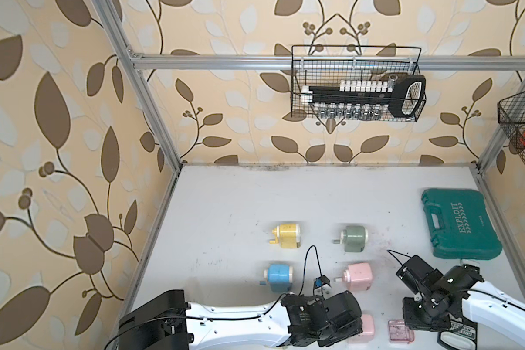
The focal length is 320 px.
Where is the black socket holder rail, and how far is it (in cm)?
(404, 93), 84.6 cm
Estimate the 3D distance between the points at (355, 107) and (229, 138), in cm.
51.4
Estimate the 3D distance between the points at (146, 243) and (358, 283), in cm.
71.5
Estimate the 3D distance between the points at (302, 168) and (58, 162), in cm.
74.4
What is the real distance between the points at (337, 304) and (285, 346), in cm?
11.8
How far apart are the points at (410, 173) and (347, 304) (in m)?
0.751
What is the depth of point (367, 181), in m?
1.221
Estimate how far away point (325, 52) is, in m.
0.923
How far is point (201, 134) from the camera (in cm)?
115.6
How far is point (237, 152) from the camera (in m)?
1.217
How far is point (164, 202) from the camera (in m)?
1.181
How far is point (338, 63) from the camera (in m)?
0.918
